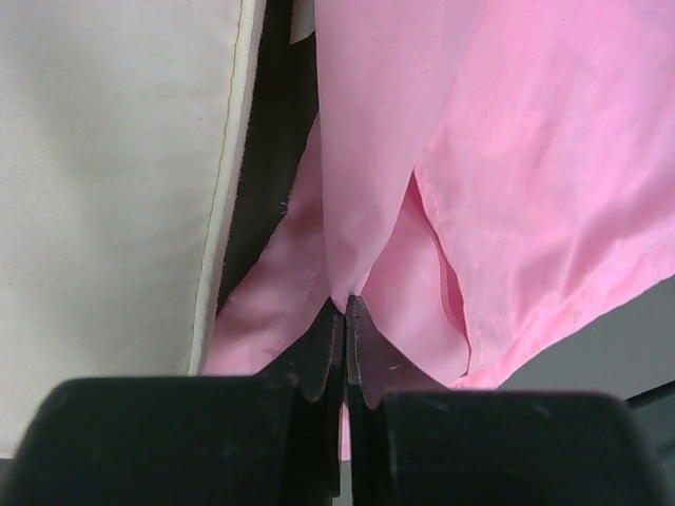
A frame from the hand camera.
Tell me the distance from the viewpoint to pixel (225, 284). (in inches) ~5.9 in
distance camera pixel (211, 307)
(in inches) ~4.7 in
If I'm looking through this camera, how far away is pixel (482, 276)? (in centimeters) ~19.9 cm
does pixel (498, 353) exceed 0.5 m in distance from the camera no
